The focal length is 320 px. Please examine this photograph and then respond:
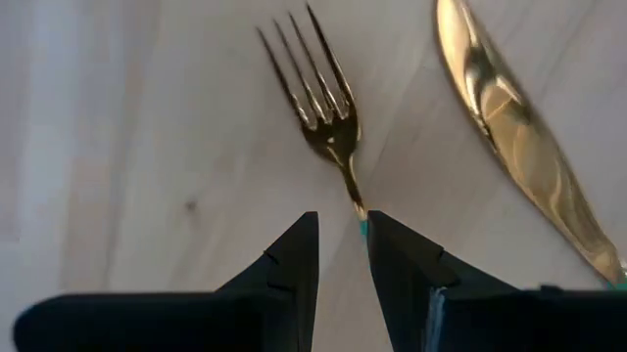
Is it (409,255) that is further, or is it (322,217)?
(322,217)

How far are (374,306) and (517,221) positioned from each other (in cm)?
6.9

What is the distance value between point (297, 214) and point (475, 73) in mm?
84

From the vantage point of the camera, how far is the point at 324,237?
134 mm

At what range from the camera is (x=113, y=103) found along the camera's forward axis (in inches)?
4.85

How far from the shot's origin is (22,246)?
5.81 inches

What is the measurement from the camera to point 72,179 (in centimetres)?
13.5

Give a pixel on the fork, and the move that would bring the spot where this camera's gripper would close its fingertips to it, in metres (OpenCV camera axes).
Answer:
(318,108), offset (-0.008, -0.043, 0.009)

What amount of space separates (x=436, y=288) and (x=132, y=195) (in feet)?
0.412

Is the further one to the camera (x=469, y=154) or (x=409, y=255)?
(x=469, y=154)

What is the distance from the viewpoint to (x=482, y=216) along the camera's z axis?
126 millimetres

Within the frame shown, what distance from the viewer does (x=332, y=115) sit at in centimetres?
11.8

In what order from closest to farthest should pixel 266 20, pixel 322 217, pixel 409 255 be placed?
pixel 409 255, pixel 266 20, pixel 322 217

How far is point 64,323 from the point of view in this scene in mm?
34

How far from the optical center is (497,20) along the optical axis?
105mm

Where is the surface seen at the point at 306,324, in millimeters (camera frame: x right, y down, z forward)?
(-2, 37, 80)

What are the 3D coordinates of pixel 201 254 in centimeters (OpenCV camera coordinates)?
(-4.9, 3.5, 14.1)

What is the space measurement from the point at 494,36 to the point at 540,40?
15mm
